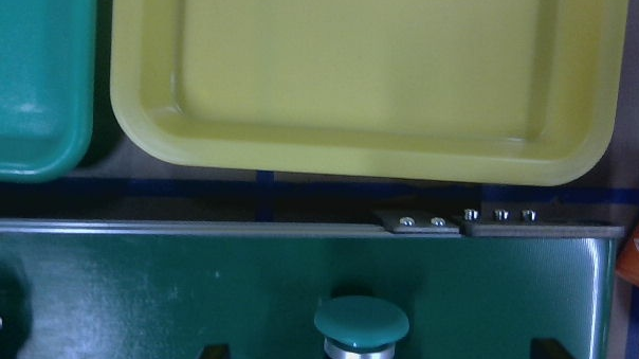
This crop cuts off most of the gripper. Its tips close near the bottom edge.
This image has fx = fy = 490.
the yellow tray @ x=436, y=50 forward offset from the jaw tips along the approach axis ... 13.5 cm
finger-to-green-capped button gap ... 5.0 cm
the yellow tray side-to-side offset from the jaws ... right 4.2 cm
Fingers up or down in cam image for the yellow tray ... up
